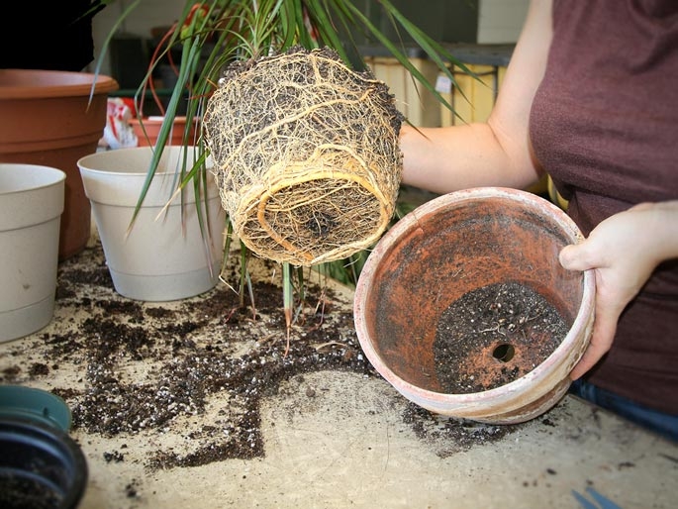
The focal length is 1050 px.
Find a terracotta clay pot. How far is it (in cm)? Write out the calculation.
Position in the image: (457, 269)
Endpoints: (374, 366), (574, 224)
Span in pixels = sqrt((574 - 374)^2 + (366 - 224)^2) = 245 px
Actual span ≈ 21.3 cm
Depth = focal length * actual span / span in pixels = 1050 * 21.3 / 245 = 91.3 cm
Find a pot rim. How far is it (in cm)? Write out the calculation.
Position in the image: (528, 377)
Endpoints: (355, 320), (593, 280)
Span in pixels = sqrt((593 - 355)^2 + (320 - 280)^2) = 241 px
Actual span ≈ 19.3 cm
Depth = focal length * actual span / span in pixels = 1050 * 19.3 / 241 = 84.1 cm
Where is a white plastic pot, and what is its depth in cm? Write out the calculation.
Position in the image: (155, 228)
Endpoints: (110, 151), (193, 295)
Span in pixels = sqrt((193 - 110)^2 + (295 - 151)^2) = 166 px
Actual span ≈ 19.3 cm
Depth = focal length * actual span / span in pixels = 1050 * 19.3 / 166 = 122.1 cm
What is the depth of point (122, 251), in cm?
121.7
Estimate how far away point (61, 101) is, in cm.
131.0
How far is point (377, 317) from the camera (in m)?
0.924
